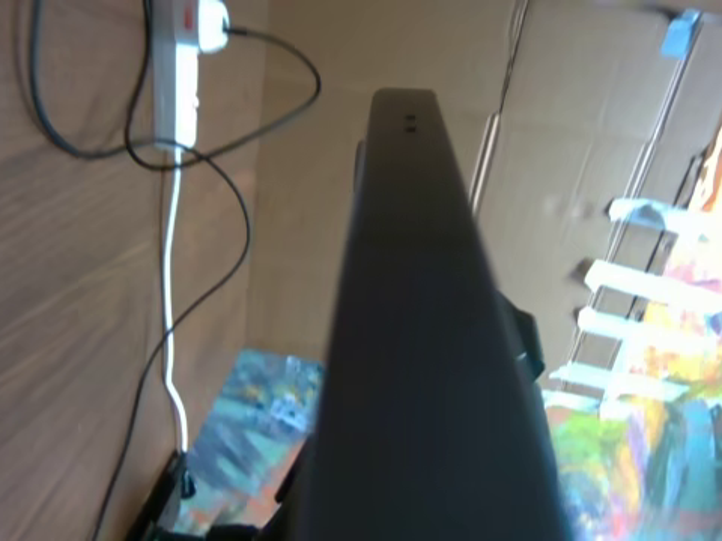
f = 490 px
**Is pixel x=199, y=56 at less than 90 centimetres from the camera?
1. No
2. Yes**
2

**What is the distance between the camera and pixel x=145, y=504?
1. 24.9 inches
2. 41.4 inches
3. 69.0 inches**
1

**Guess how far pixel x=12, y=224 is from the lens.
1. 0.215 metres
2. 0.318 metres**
2

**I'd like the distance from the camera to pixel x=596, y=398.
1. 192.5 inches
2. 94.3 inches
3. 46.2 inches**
3

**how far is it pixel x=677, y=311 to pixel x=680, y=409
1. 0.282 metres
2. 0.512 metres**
1

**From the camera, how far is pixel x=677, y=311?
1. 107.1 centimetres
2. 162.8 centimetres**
1

